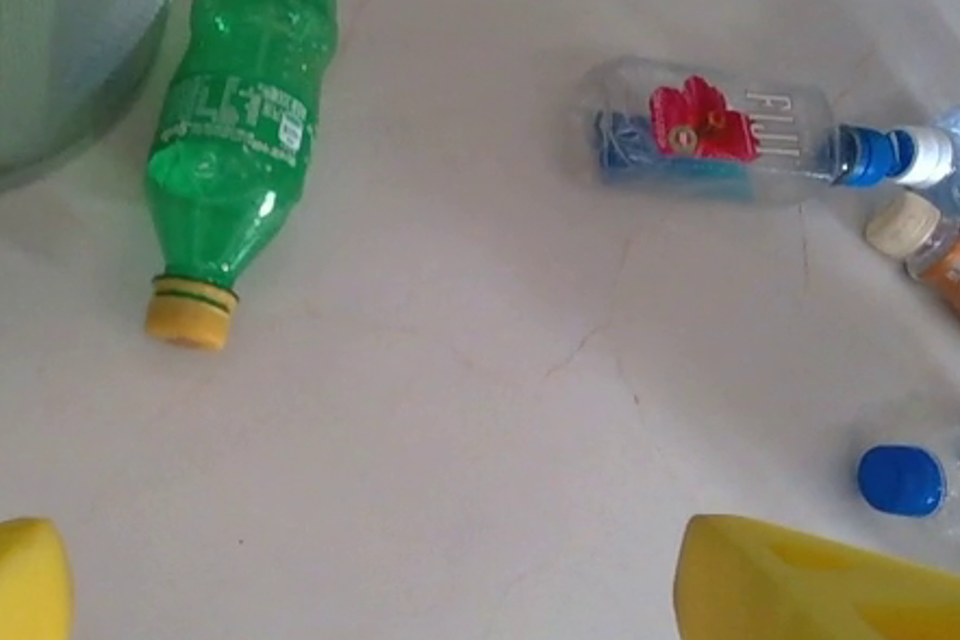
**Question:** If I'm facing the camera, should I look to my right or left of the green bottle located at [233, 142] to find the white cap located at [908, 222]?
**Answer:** left

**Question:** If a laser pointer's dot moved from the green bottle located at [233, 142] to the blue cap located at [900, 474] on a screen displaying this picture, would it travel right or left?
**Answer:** right

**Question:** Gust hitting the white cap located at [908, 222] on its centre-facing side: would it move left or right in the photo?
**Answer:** right

